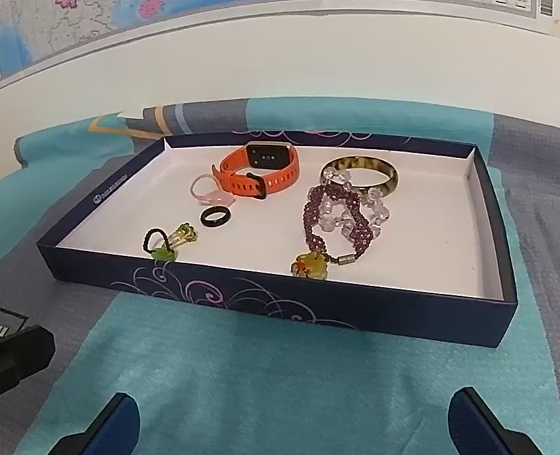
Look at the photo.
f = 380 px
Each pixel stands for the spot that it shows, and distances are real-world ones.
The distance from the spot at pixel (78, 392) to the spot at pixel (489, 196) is 27 centimetres.
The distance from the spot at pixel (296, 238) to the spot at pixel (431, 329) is 11 centimetres.
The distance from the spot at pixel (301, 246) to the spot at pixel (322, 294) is 7 centimetres.
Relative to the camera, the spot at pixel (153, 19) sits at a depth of 39 centimetres.
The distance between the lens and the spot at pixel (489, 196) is 23 centimetres.
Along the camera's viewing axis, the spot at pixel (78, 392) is 16 centimetres out.
